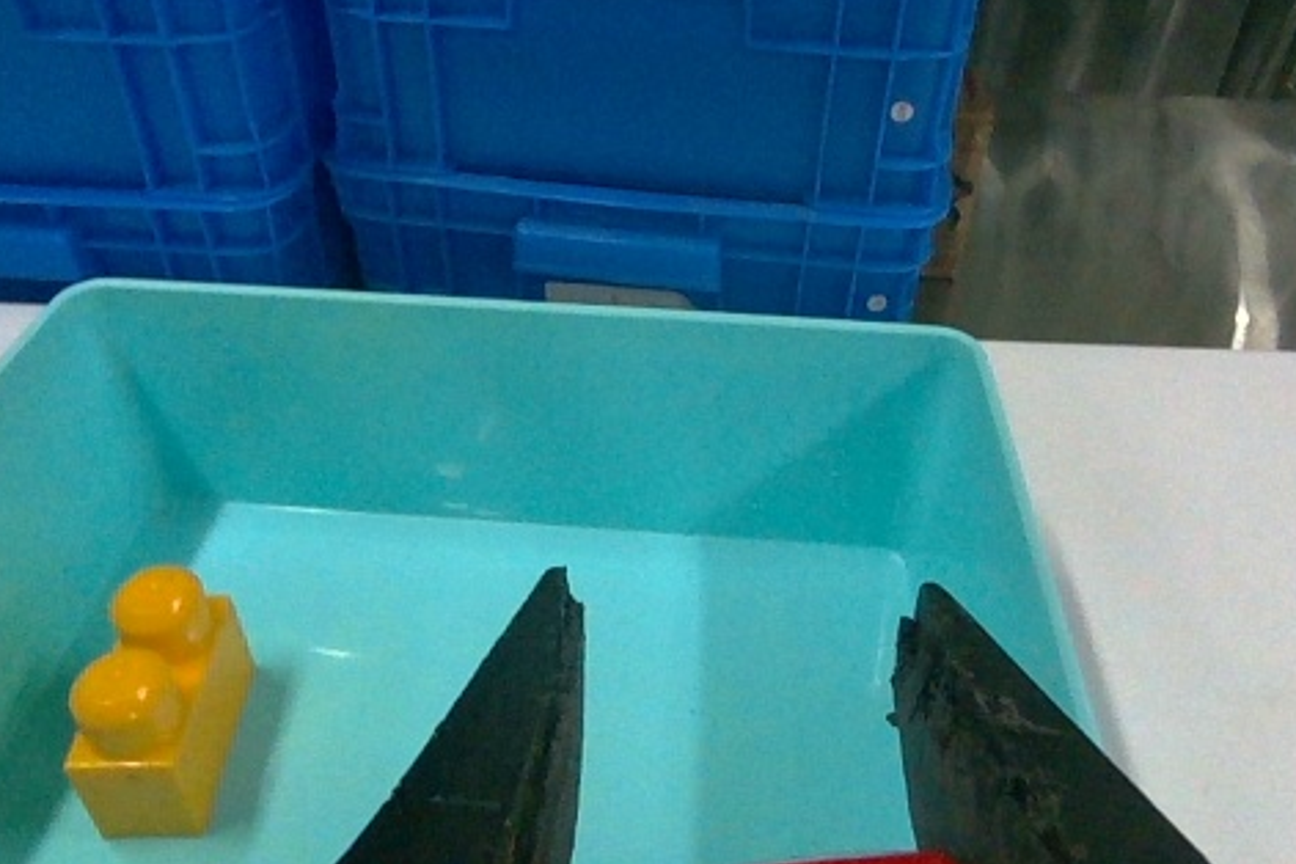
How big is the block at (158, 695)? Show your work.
Actual size ≈ 7.7 cm
Endpoints: (117, 837), (194, 576)
Apparent size = √((194 - 117)² + (837 - 576)²) = 272 px
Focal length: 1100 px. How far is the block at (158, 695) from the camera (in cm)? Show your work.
Distance from the camera = focal length × actual size / apparent size = 1100 × 7.7 / 272 = 31.1 cm
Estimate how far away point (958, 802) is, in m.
0.09
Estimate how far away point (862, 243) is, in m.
0.55
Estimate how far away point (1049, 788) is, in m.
0.07
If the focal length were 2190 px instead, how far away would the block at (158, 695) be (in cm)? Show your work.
Distance from the camera = focal length × actual size / apparent size = 2190 × 7.7 / 272 = 62.0 cm
